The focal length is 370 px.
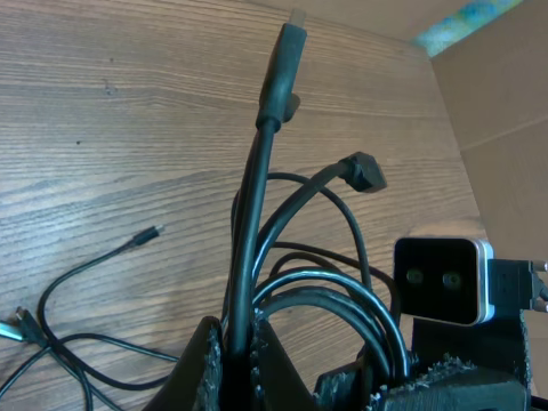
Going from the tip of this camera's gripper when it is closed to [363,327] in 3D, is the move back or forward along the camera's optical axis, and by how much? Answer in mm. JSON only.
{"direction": "forward", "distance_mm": 66}

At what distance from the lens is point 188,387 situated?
2.35 inches

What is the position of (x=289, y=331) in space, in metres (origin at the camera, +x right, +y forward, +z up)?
(0.017, 0.440, -0.149)

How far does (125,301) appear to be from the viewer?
1.104ft

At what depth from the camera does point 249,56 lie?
20.17 inches

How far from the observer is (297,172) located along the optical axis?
1.672 feet

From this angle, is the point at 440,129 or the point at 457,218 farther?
the point at 440,129

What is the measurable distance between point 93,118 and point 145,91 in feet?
0.228

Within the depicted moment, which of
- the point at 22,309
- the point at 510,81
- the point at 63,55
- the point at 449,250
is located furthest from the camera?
the point at 510,81

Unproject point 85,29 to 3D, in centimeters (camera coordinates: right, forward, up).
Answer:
(-20.1, 37.7, 18.8)

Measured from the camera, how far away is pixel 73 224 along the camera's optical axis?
32.5cm

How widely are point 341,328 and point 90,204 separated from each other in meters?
0.342

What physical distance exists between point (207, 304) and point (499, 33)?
2.461 ft

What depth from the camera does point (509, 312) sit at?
0.186 metres

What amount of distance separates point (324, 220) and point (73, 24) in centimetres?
38.1

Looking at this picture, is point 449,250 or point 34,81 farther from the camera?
point 34,81

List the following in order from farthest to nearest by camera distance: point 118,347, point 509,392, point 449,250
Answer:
1. point 118,347
2. point 449,250
3. point 509,392

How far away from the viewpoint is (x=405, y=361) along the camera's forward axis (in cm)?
15.8

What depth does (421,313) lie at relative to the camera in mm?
199

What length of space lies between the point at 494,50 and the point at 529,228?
0.348 metres

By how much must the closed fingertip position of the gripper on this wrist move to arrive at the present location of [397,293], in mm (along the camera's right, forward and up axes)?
(76, 113, -14)

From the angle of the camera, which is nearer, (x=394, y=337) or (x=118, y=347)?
(x=394, y=337)

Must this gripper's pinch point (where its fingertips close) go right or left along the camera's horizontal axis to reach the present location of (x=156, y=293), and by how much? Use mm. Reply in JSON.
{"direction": "left", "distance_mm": 106}

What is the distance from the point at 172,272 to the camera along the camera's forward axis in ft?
1.219

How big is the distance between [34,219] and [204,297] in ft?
0.586

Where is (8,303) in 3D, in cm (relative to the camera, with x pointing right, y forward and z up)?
(-21.5, 28.1, -7.9)

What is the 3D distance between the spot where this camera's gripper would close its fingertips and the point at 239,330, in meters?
0.011
